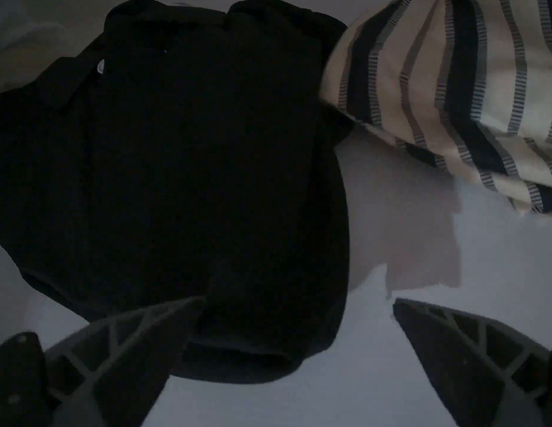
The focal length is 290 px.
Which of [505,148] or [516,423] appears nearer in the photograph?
[516,423]

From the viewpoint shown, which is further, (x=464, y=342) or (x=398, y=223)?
(x=398, y=223)

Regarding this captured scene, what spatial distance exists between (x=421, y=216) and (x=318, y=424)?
0.353ft

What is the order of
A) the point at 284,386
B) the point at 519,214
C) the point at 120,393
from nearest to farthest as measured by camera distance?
the point at 120,393 < the point at 284,386 < the point at 519,214

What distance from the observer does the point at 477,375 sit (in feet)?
0.194

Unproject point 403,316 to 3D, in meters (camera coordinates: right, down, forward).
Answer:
(0.046, 0.037, 0.098)

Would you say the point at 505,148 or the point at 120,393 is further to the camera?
the point at 505,148

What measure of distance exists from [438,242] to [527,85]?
0.277 feet

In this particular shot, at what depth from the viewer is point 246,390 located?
11.3 centimetres

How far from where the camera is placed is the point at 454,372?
0.068 m

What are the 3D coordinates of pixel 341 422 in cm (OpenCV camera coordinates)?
(2.4, 8.1, 10.1)

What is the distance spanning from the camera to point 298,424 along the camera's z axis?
0.103 meters

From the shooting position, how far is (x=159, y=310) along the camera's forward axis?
9.0 centimetres

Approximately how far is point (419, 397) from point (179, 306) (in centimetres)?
9.8

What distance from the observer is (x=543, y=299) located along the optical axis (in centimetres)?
10.8

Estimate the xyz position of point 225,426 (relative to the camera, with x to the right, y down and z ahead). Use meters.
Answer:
(-0.021, 0.085, 0.107)

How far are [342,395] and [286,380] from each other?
0.077 feet

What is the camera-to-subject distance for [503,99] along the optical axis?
0.114m

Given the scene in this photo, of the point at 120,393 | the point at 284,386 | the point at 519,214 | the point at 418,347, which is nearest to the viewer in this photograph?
the point at 120,393

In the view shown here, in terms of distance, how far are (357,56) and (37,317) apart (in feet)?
0.757

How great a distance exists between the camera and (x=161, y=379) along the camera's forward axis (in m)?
0.082

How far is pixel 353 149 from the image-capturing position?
173 mm
